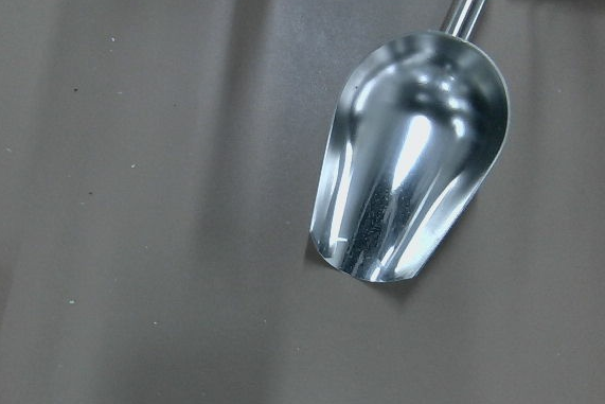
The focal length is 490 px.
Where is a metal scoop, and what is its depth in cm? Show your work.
Pixel: (417, 135)
Edge pixels: (348, 79), (491, 167)
Span in pixels = sqrt((491 - 348)**2 + (167 - 79)**2) = 168 px
Actual span ~ 9.8 cm
Distance = focal length * actual span / span in pixels = 490 * 9.8 / 168 = 28.6 cm
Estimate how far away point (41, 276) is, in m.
0.320
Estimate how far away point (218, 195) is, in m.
0.322
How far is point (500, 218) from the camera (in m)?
0.313
